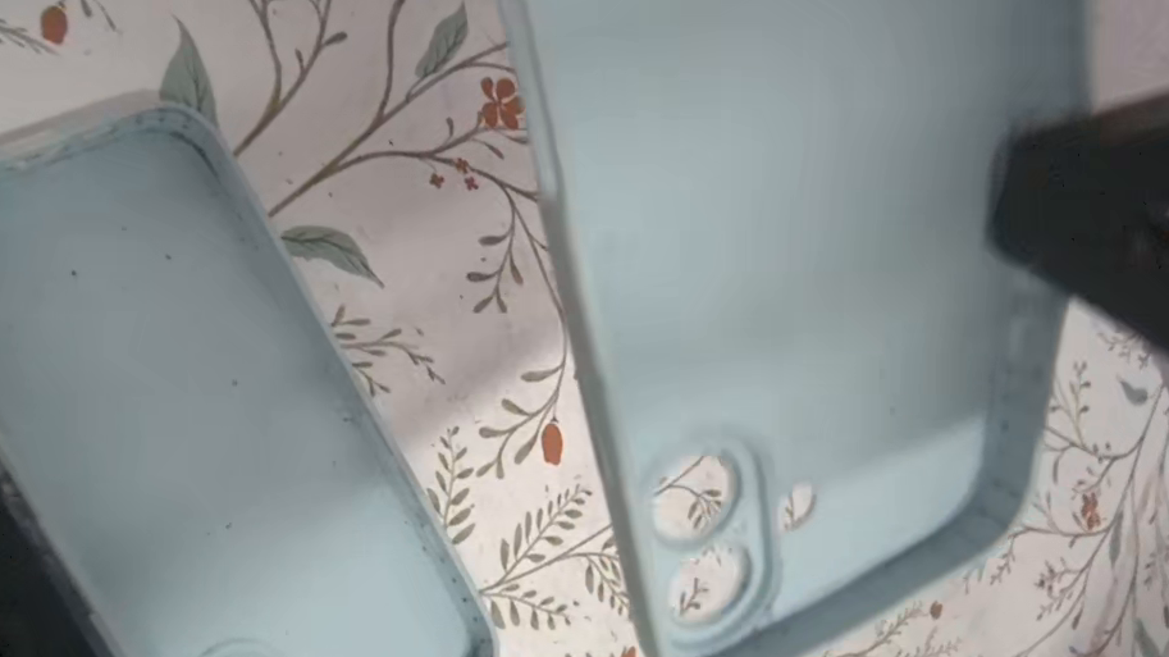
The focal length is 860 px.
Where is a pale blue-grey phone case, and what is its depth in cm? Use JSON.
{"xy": [91, 277], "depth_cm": 18.3}
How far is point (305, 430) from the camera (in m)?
0.201
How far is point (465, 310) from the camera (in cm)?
22.7
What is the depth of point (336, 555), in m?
0.199
